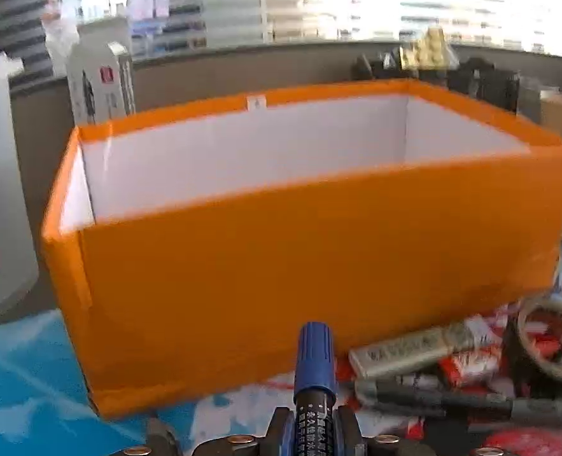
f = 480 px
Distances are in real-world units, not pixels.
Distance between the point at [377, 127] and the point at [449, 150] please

roughly 7.0 centimetres

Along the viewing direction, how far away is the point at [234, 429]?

roughly 20.5 centimetres

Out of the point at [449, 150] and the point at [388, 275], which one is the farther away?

the point at [449, 150]

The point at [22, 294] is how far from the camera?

roughly 32.0 centimetres

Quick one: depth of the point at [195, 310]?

roughly 19.9 centimetres

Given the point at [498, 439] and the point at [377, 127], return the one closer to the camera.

the point at [498, 439]

